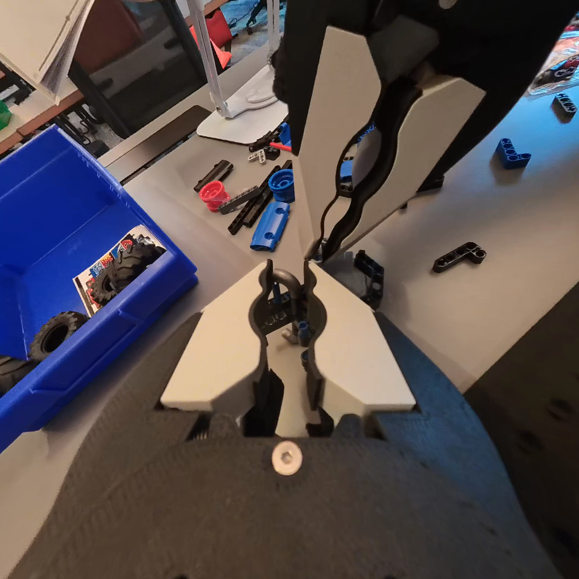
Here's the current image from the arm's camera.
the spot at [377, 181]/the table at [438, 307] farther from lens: The table at [438, 307].
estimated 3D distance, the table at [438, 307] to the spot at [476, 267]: 4.0 centimeters.
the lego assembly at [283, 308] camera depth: 14.8 centimeters.
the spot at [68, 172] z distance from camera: 32.5 centimeters.
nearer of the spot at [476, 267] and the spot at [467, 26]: The spot at [467, 26].
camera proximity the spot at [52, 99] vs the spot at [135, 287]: The spot at [135, 287].
